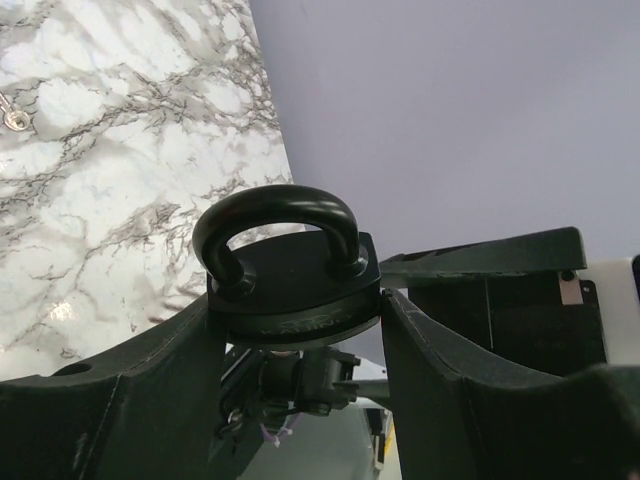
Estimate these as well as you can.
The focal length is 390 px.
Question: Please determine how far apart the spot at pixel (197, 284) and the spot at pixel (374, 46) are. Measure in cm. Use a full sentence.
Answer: As the crow flies, the spot at pixel (197, 284) to the spot at pixel (374, 46) is 47.7 cm.

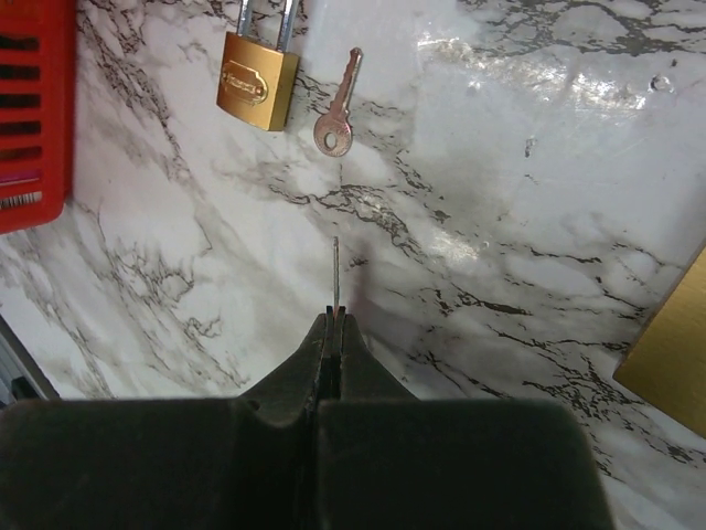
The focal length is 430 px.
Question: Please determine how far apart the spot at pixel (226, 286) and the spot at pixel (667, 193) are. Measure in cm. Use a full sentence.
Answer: As the crow flies, the spot at pixel (226, 286) to the spot at pixel (667, 193) is 16.9 cm.

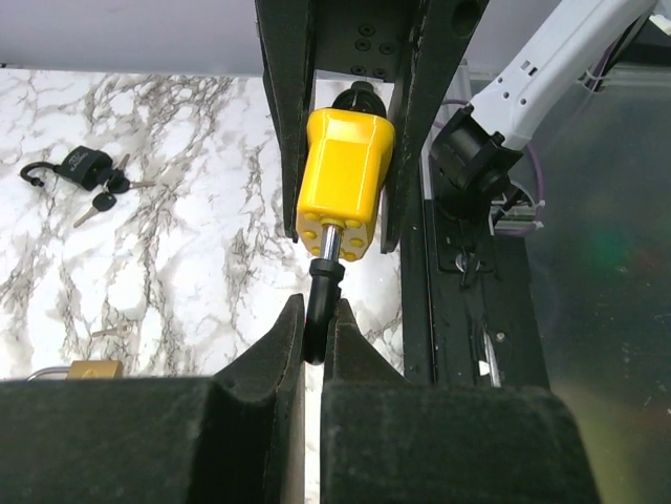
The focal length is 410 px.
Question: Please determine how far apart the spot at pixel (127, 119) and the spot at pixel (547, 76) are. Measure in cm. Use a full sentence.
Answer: As the crow flies, the spot at pixel (127, 119) to the spot at pixel (547, 76) is 58.1 cm.

